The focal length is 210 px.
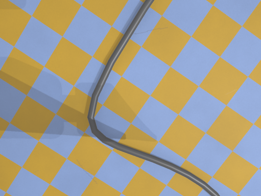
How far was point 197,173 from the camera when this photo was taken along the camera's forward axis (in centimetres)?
18.3

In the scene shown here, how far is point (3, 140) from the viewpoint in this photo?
0.572 feet

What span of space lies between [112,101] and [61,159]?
0.066 m

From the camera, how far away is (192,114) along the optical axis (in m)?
0.176

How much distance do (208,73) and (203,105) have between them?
0.084 ft

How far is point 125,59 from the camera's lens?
16.8 cm

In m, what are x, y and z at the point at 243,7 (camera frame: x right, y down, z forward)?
(0.086, -0.069, 0.166)

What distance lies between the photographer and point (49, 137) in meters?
0.175

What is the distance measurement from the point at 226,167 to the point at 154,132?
0.225ft

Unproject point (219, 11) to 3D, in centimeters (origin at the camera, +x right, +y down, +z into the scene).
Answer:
(6.7, -6.6, 16.6)

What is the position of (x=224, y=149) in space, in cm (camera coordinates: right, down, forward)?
(7.8, 4.3, 18.1)

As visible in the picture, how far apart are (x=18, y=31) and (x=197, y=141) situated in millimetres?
169

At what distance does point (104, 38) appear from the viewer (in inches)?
6.53

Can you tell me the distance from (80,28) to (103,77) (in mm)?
42

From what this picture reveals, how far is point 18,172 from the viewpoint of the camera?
17.8 cm

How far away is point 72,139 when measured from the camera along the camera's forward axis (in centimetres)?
17.6

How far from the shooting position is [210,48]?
0.169 metres
